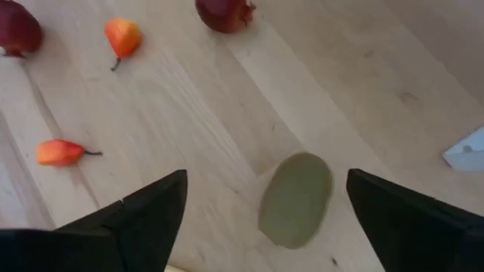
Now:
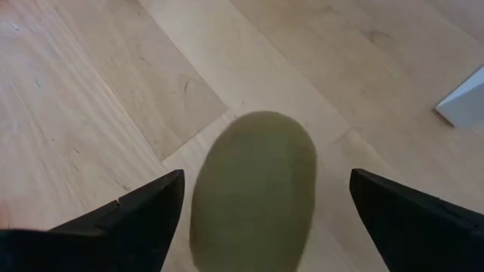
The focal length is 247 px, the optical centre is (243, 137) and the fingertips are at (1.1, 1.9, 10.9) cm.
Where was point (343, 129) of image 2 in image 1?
[376, 164]
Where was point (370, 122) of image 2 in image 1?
[394, 160]
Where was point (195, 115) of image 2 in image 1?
[279, 147]
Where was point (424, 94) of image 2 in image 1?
[435, 143]
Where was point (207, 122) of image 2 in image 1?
[287, 152]
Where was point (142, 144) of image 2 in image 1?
[245, 164]
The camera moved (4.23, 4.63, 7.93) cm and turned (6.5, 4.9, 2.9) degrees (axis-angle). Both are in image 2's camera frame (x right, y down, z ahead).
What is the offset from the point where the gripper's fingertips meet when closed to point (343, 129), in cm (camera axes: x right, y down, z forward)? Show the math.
Same point in image 1: (376, 164)
Lens distortion: small
Corrected for the turn = (376, 164) rotated by (-6.5, -4.9, -2.9) degrees = (354, 185)
Shift in y = 185 - 129 = 56 px
Pixels from centre = 185 - 137 = 48 px
Depth = (focal length * move down - pixels from centre * move ahead) / shift = (247 * 4.63 - 48 * 7.93) / 56 = (1143.61 - 380.64) / 56 = 762.97 / 56 = 13.6 cm
Right of the camera = (x - centre x) * depth / focal length = (343 - 243) * 13.6 / 247 = 5.5 cm
Down from the camera = (y - centre y) * depth / focal length = (129 - 137) * 13.6 / 247 = -0.4 cm
Offset = (right, down, depth) - fingertips = (5.5, -0.4, 13.6) - (1.1, 1.9, 10.9) = (4.4, -2.3, 2.7) cm
Between the fingers? no
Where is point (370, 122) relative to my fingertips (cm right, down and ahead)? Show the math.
Same point in image 1: (394, 160)
Lens distortion: small
Corrected for the turn = (394, 160) rotated by (-6.5, -4.9, -2.9) degrees = (370, 180)
Shift in y = 180 - 122 = 58 px
Pixels from centre = 180 - 137 = 43 px
Depth = (focal length * move down - pixels from centre * move ahead) / shift = (247 * 4.63 - 43 * 7.93) / 58 = (1143.61 - 340.99) / 58 = 802.62 / 58 = 13.8 cm
Right of the camera = (x - centre x) * depth / focal length = (370 - 243) * 13.8 / 247 = 7.1 cm
Down from the camera = (y - centre y) * depth / focal length = (122 - 137) * 13.8 / 247 = -0.8 cm
Offset = (right, down, depth) - fingertips = (7.1, -0.8, 13.8) - (1.1, 1.9, 10.9) = (6.0, -2.7, 2.9) cm
Between the fingers? no
